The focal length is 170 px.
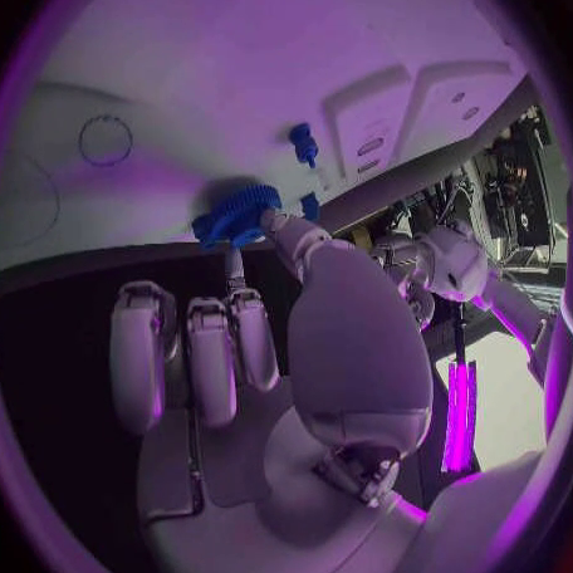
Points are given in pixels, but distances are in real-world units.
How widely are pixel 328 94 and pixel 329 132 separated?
0.032 meters

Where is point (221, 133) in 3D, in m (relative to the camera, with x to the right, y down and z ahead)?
(-0.032, -0.062, 0.068)

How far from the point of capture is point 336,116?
0.253ft

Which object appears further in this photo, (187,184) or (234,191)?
(234,191)

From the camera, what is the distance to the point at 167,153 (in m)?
0.061

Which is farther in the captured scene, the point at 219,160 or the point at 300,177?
the point at 300,177

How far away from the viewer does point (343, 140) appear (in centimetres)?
10.0

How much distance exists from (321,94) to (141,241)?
0.524ft

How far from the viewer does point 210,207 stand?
12.7 cm

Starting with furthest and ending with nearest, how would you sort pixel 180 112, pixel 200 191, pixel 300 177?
pixel 300 177 > pixel 200 191 > pixel 180 112

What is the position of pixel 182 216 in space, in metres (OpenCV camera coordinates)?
(-0.084, -0.045, 0.118)

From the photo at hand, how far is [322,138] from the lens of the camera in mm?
102

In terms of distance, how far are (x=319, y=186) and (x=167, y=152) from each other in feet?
0.515

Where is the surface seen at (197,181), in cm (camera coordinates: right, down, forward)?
(-5.7, -5.4, 9.2)

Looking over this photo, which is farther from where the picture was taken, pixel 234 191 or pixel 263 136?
pixel 234 191

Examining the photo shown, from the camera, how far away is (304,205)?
19.2cm

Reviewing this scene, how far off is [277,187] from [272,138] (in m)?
0.060

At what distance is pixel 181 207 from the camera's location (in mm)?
107

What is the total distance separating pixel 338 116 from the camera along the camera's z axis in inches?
3.04

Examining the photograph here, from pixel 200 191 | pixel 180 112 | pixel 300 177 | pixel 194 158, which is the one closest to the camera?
pixel 180 112

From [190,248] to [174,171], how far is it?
0.156 metres

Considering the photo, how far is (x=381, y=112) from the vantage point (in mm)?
79

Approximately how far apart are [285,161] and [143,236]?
0.416 ft
